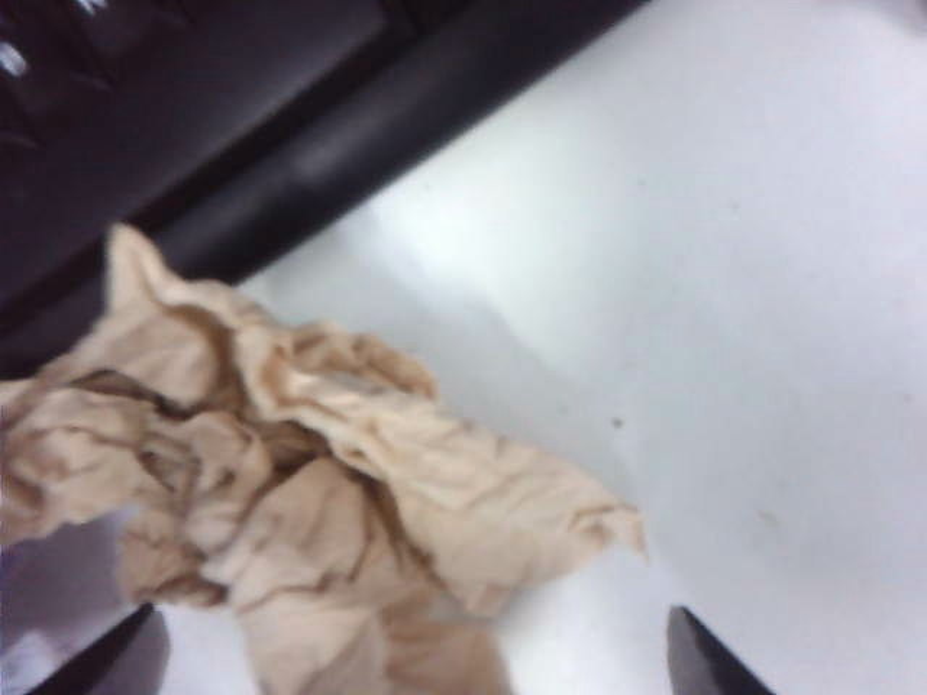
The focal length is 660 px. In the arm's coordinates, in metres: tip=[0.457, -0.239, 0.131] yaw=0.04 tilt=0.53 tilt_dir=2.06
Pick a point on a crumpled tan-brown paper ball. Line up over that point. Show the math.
Crumpled tan-brown paper ball: pixel (306, 507)
Spot straight below the gripper: (441, 575)
Offset right in the picture: about -0.020 m
Offset up in the picture: about 0.013 m
Picture right, in the arm's axes = (cos(yaw), sin(yaw)) = (cos(0.04), sin(0.04)) = (0.999, 0.040)
Picture up, in the arm's axes = (-sin(yaw), cos(yaw)) = (-0.040, 0.999)
Move = offset right * picture right + offset up * picture up = -0.020 * (0.999, 0.040) + 0.013 * (-0.040, 0.999) = (-0.021, 0.012) m
Target = tip + move = (0.457, -0.239) + (-0.021, 0.012) = (0.436, -0.227) m
Length of the move = sqrt((-0.021)^2 + 0.012^2) = 0.024 m
Lined up before the move (within 0.02 m)? 0.024 >= 0.02, so no
